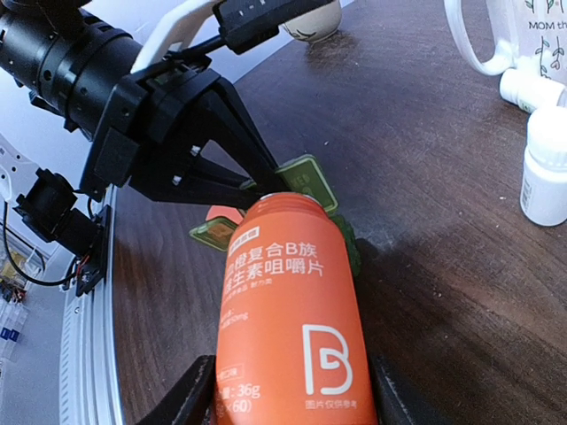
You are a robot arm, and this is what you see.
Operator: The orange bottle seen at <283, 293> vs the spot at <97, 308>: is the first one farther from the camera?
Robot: No
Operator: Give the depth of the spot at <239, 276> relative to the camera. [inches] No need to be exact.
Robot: About 4 in.
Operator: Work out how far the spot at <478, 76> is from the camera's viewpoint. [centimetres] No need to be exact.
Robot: I'd say 22 cm.
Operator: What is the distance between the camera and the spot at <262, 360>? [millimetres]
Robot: 72 mm from the camera.
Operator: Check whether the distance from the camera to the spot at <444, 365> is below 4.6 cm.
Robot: No
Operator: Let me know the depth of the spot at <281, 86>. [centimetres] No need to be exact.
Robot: It's 41 cm away.
